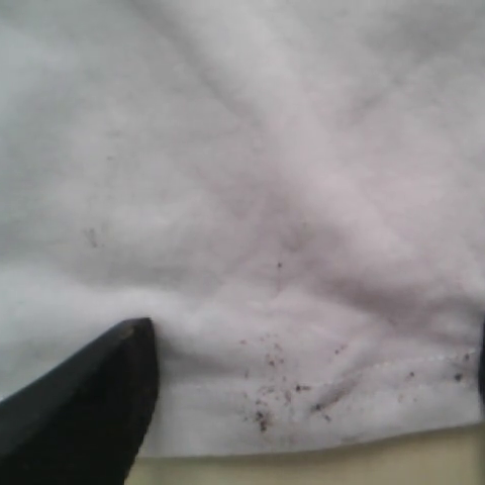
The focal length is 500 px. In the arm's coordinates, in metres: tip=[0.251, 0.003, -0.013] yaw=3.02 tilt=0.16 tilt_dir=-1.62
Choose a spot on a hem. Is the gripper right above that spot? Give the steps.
Hem: at (397, 378)
Going straight down, the gripper lands at: (321, 352)
Error right in the image ≈ 0.019 m
Error up in the image ≈ -0.007 m
Image right, in the arm's axes = (cos(yaw), sin(yaw)) = (cos(3.02), sin(3.02)) = (-0.993, 0.121)
Image up, in the arm's axes = (-sin(yaw), cos(yaw)) = (-0.121, -0.993)
Move = error right × image right + error up × image up = 0.019 × (-0.993, 0.121) + (-0.007) × (-0.121, -0.993) = (-0.018, 0.009) m
New position = tip + move = (0.251, 0.003) + (-0.018, 0.009) = (0.233, 0.012) m
Length of the move = √((-0.018)² + 0.009²) = 0.02012 m
Lined up (within 0.02 m)? 0.02012 ≥ 0.02, so no
